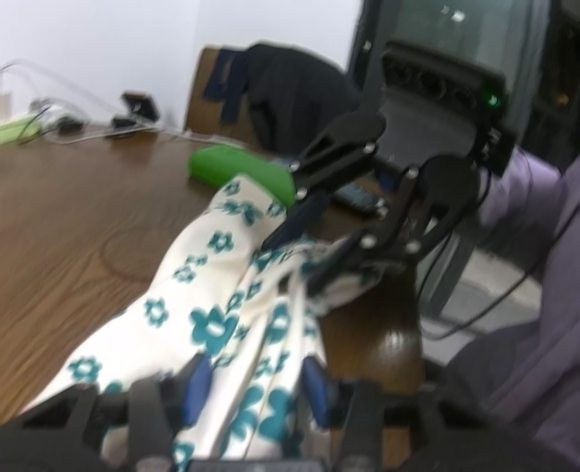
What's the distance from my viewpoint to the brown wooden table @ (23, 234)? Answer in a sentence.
The brown wooden table @ (23, 234) is at a depth of 0.24 m.

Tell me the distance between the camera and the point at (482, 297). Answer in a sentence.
Seen from the camera, the point at (482, 297) lies at a depth of 1.54 m.

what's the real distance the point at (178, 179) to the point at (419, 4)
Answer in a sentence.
Going straight from the point at (178, 179) to the point at (419, 4) covers 1.15 m.

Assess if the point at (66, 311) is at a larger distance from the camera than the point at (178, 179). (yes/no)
no

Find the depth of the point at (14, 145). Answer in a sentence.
Measured from the camera, the point at (14, 145) is 0.43 m away.

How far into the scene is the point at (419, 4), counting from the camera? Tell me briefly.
The point at (419, 4) is at a depth of 1.00 m.

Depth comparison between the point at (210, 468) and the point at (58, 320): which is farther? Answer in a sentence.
Of the point at (210, 468) and the point at (58, 320), the one with the larger depth is the point at (58, 320).

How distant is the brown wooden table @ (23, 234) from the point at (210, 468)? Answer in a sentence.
Going straight from the point at (210, 468) to the brown wooden table @ (23, 234) covers 0.28 m.

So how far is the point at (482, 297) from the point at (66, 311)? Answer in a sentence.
The estimated distance from the point at (66, 311) to the point at (482, 297) is 1.76 m.

